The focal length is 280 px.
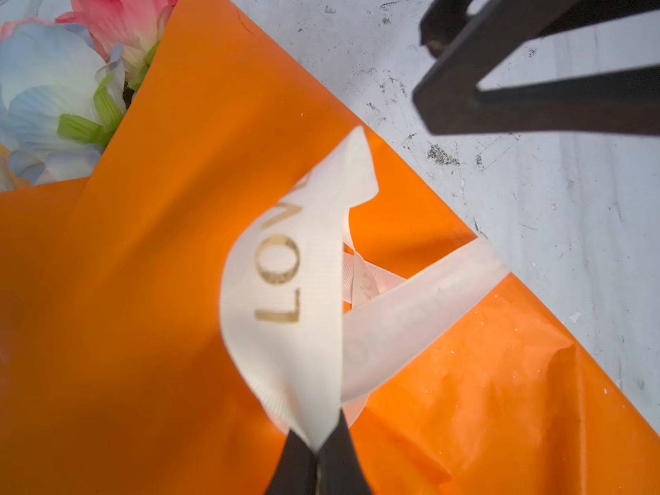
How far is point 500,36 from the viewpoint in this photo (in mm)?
61

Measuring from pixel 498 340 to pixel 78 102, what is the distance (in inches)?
10.53

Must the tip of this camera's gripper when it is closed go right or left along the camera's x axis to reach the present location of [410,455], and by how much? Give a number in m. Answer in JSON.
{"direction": "right", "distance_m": 0.046}

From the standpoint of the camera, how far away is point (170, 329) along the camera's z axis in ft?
0.450

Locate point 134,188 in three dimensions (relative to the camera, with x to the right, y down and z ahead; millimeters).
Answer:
(-101, -29, 140)

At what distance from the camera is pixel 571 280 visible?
219mm

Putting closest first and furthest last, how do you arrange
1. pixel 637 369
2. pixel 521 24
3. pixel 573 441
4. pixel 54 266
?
1. pixel 521 24
2. pixel 54 266
3. pixel 573 441
4. pixel 637 369

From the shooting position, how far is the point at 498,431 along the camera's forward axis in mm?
156

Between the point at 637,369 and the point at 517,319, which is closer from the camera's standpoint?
the point at 517,319

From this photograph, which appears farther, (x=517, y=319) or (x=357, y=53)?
(x=357, y=53)

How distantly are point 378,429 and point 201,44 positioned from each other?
0.244 metres

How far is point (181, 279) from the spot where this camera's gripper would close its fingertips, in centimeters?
9.3

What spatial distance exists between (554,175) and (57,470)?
0.361 m

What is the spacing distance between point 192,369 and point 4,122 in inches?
6.25

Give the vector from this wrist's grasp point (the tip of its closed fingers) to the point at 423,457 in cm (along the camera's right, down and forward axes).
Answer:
(5.3, 5.3, 5.5)

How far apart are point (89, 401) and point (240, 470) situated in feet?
0.246

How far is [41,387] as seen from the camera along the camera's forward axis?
0.117m

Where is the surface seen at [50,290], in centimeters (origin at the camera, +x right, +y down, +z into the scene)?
(-12.7, 1.8, 12.2)

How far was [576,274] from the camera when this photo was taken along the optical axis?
220 millimetres

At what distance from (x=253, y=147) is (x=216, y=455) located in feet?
0.503

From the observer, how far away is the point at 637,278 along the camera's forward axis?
0.738ft

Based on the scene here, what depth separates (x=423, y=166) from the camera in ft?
0.757

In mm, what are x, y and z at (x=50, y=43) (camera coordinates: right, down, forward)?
(-144, -98, 136)

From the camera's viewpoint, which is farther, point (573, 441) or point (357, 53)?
point (357, 53)

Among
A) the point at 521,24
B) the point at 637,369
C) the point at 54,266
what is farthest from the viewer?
the point at 637,369

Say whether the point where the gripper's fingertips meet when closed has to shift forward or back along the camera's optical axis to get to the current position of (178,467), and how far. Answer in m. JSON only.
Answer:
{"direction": "forward", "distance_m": 0.033}

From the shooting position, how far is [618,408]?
157mm
